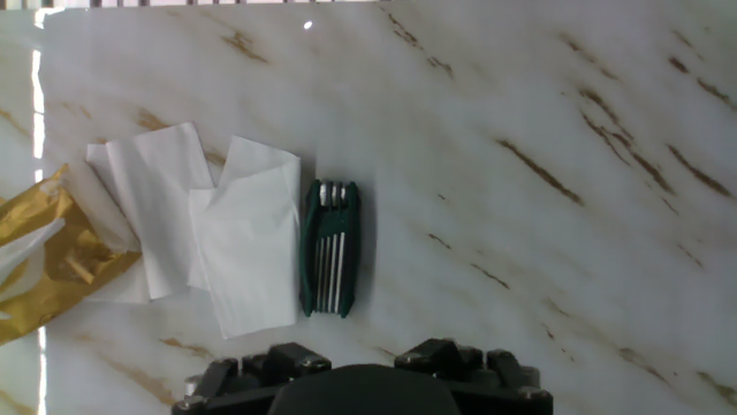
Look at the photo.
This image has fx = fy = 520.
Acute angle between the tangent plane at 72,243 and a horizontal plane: 36°
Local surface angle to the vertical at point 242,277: 90°
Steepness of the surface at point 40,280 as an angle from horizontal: 36°
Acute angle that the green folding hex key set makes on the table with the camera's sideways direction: 90°
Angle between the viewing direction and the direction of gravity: 3°
